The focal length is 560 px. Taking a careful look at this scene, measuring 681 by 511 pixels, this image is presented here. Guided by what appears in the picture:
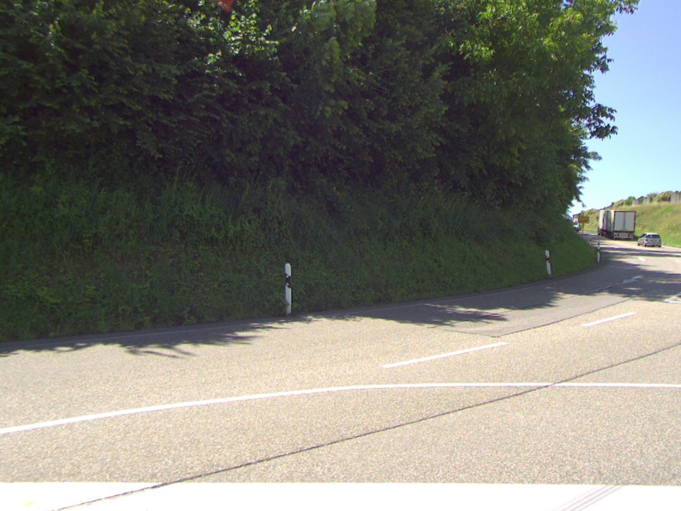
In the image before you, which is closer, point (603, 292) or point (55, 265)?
point (55, 265)

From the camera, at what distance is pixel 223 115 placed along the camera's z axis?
44.2 ft

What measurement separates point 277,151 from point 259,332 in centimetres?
755

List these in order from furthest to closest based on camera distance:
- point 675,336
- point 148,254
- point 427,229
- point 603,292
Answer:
1. point 427,229
2. point 603,292
3. point 148,254
4. point 675,336

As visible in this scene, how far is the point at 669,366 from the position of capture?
723 cm

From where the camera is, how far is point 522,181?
91.4 ft

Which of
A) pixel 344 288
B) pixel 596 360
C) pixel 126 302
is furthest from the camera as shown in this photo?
pixel 344 288

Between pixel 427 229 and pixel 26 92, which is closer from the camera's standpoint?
pixel 26 92

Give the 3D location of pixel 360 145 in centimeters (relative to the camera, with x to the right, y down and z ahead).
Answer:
(60, -327, 1728)

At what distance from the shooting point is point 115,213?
11281mm

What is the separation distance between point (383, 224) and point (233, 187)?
4.99 meters

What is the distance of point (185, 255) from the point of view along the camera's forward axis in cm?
1202

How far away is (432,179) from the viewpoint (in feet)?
70.7

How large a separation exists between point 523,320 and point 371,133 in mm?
8708

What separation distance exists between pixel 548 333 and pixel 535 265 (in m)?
15.0

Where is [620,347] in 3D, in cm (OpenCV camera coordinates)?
(402, 127, 840)

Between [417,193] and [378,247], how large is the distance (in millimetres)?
4526

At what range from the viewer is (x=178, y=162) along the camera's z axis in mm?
12957

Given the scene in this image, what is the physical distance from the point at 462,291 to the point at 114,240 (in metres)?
9.29

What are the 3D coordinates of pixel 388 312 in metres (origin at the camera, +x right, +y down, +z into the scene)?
(0.96, 1.11, 11.54)

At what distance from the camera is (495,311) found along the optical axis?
1203 centimetres

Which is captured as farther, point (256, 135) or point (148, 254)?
point (256, 135)

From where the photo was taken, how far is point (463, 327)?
10025 millimetres
